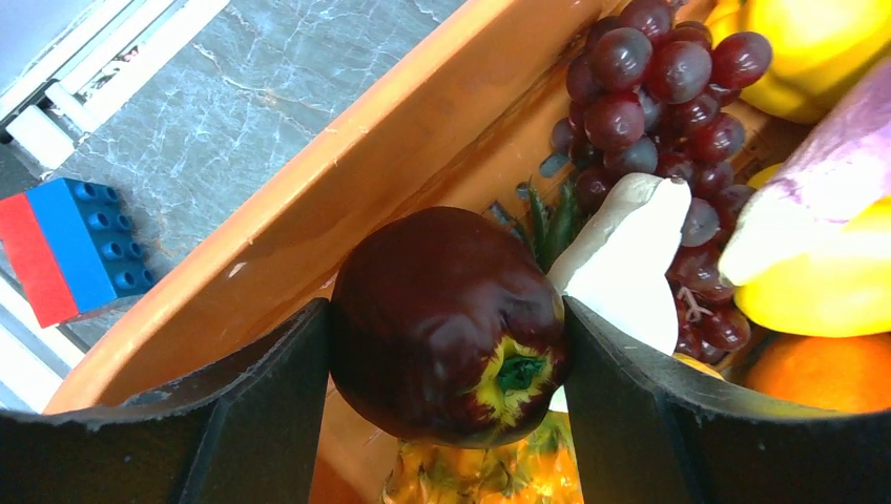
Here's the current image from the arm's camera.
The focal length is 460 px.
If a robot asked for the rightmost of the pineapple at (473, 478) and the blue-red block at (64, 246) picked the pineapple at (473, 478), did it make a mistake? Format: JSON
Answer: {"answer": "no"}
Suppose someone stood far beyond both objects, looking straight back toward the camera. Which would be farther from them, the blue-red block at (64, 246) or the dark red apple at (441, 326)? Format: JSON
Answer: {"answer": "the dark red apple"}
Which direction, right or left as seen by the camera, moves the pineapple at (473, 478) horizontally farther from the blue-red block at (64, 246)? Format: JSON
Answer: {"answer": "right"}
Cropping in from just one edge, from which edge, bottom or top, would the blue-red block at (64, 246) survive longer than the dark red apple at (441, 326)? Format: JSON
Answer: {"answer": "bottom"}
